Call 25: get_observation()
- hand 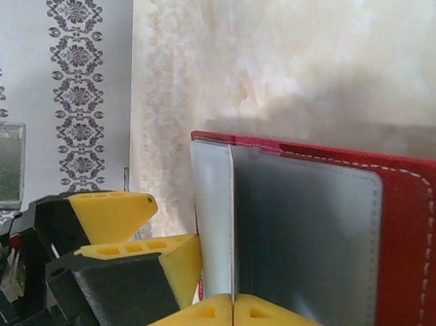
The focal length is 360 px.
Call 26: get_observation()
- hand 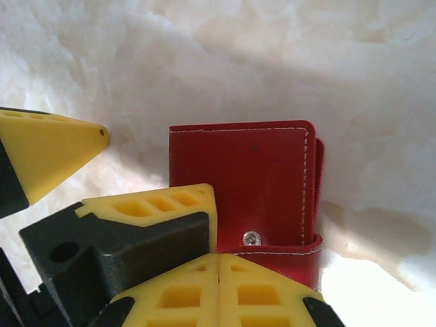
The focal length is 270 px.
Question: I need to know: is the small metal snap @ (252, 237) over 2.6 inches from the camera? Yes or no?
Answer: yes

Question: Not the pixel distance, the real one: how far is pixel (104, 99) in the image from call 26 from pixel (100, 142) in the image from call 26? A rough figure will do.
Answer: 1 inch

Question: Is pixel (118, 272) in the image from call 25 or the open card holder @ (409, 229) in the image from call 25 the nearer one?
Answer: the open card holder @ (409, 229) in the image from call 25

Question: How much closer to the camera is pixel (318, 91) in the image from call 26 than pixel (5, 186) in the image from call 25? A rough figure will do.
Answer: 2 inches

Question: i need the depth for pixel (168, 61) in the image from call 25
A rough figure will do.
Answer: 11 inches

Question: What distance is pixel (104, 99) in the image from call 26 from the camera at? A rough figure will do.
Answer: 7 inches

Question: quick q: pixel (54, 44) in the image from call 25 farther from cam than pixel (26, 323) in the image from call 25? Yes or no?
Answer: yes

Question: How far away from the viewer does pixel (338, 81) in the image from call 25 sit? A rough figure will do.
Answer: 4 inches

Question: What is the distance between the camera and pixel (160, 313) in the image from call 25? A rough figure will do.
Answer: 6 inches

